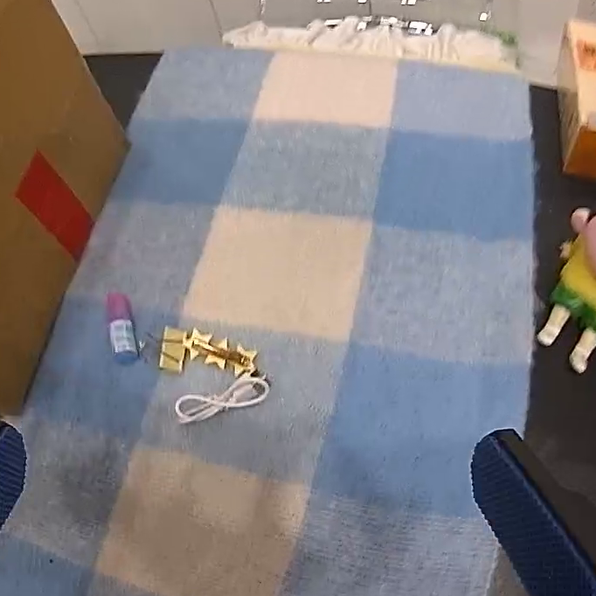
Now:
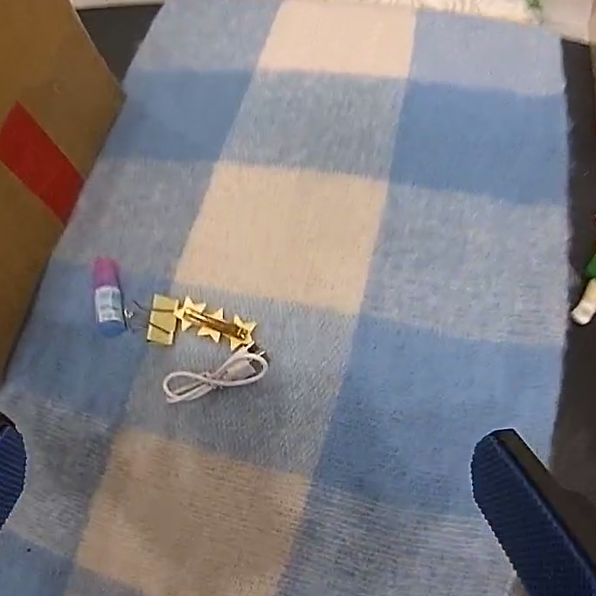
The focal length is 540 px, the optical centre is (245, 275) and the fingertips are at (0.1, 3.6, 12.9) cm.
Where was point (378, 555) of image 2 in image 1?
[372, 552]
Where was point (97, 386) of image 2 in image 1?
[113, 410]
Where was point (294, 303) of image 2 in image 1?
[290, 333]
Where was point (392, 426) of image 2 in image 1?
[380, 439]
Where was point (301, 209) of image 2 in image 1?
[295, 248]
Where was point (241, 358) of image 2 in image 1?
[245, 382]
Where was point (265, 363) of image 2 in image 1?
[266, 387]
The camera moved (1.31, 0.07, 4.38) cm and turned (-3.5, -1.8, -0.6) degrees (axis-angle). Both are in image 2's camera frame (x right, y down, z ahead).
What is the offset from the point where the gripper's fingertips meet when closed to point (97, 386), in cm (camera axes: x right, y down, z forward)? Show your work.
Same point in image 1: (113, 410)
Lens distortion: small
With the camera's turn undone = (113, 410) rotated by (3.5, 1.8, 0.6) degrees = (131, 373)
Shift in x = 131 − 97 = 34 px
Pixels from centre = 131 − 245 = -114 px
Depth = (focal length × move right − pixels from centre × move ahead) / shift = (540 × 1.31 − (-114) × 4.38) / 34 = (707.4 − (-499.32)) / 34 = 1206.72 / 34 = 35.5 cm
Right of the camera ≈ -10.2 cm
Down from the camera ≈ 7.7 cm
Offset = (right, down, depth) − fingertips = (-10.2, 7.7, 35.5) − (0.1, 3.6, 12.9) = (-10.3, 4.1, 22.6) cm
Between the fingers? no
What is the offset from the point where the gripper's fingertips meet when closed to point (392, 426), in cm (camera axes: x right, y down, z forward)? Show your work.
Same point in image 1: (380, 439)
Lens distortion: too large to triangulate
Estimated depth ≈ 30.1 cm
Right of the camera ≈ 8.7 cm
Down from the camera ≈ 8.9 cm
Offset = (right, down, depth) − fingertips = (8.7, 8.9, 30.1) − (0.1, 3.6, 12.9) = (8.6, 5.3, 17.2) cm
Between the fingers? no
